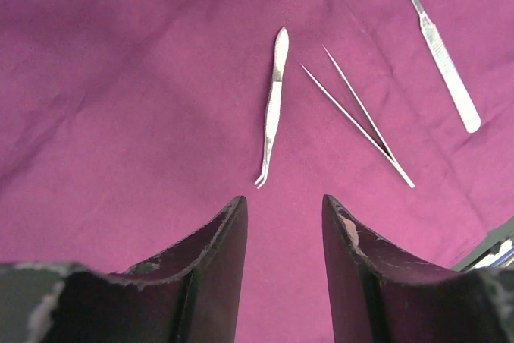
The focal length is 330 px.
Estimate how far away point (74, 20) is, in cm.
16.7
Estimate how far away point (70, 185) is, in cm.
20.0
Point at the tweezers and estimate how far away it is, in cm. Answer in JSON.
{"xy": [383, 149], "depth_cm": 24.1}
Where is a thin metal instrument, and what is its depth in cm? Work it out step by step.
Pixel: (281, 47)
Edges: (262, 185), (284, 27)
Size in pixels = sqrt((284 - 262)^2 + (185 - 27)^2) = 160 px
Physical size ≈ 10.3 cm
Distance = focal length * physical size / size in pixels = 330 * 10.3 / 160 = 21.2 cm
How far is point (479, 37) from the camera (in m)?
0.224
